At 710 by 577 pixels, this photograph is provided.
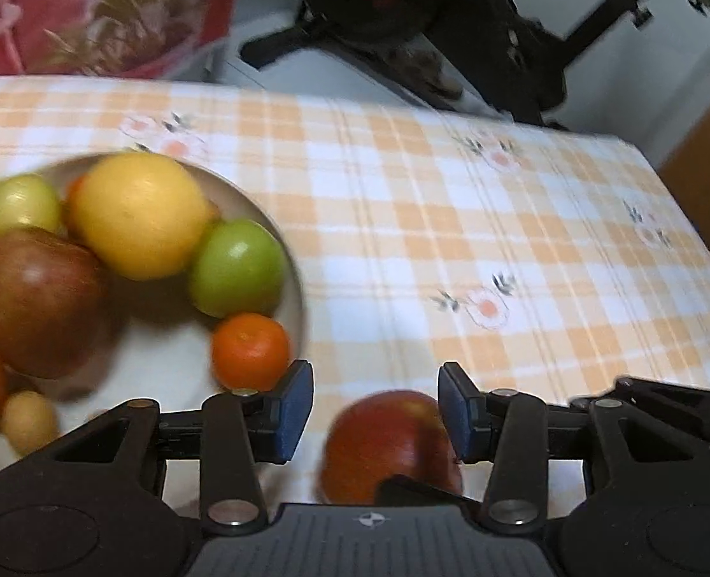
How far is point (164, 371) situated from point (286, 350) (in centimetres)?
6.0

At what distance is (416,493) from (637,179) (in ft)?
1.588

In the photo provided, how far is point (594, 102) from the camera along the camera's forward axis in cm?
120.3

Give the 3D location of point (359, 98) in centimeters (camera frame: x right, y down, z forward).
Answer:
(1.0, -52.7, 124.8)

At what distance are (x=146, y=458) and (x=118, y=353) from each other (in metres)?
0.150

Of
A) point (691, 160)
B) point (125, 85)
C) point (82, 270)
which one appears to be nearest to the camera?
point (82, 270)

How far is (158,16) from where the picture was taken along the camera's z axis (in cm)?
65.4

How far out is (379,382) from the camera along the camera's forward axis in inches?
9.69

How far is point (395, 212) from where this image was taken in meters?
0.320

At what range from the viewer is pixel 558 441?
0.319 ft

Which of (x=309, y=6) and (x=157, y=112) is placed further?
(x=309, y=6)

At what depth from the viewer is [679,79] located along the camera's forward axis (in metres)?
0.997

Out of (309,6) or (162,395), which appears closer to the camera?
(162,395)

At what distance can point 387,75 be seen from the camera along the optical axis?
131.5 centimetres

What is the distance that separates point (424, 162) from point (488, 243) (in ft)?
0.279

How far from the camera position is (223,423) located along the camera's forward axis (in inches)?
3.58

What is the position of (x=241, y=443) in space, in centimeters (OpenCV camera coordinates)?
(-2.1, 2.9, 8.4)

